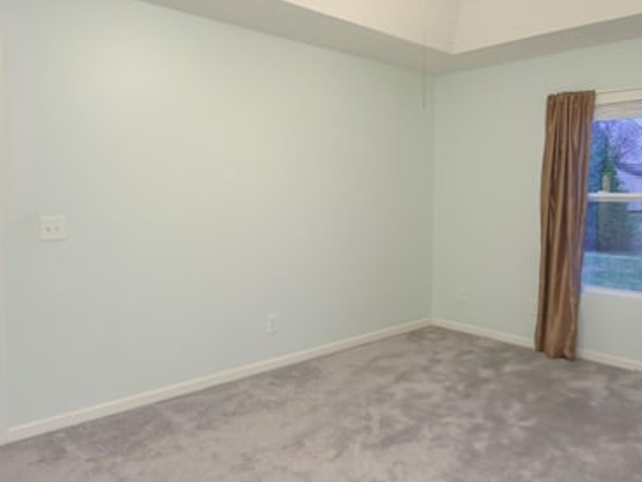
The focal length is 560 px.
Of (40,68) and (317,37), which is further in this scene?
(317,37)

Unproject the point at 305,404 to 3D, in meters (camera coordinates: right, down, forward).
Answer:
(-0.09, 0.97, 3.38)

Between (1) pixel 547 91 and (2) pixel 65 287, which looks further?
(1) pixel 547 91

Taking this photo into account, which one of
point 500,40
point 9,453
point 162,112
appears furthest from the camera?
point 500,40

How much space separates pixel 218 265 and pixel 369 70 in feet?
6.69

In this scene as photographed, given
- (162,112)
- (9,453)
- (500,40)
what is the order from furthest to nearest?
1. (500,40)
2. (162,112)
3. (9,453)

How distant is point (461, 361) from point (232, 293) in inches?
70.2

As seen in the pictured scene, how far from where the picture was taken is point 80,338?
3.11m

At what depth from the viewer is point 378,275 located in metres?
4.74

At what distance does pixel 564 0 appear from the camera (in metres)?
3.62

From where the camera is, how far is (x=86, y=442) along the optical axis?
2873 mm

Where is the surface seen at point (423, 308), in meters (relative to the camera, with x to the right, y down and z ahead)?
(0.95, 0.62, 5.19)

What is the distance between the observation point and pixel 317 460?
269 cm

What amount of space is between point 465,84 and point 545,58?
72 centimetres

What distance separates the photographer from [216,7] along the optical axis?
3.30 m

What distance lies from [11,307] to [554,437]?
2.85 meters

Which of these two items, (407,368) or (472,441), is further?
(407,368)

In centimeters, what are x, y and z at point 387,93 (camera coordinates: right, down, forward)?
(55, -123, 466)

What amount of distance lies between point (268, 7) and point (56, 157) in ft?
4.78

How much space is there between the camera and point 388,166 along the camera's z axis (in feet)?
15.5

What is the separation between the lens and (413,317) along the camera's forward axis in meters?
5.10

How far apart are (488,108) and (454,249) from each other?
1.26 meters

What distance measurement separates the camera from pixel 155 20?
326 centimetres
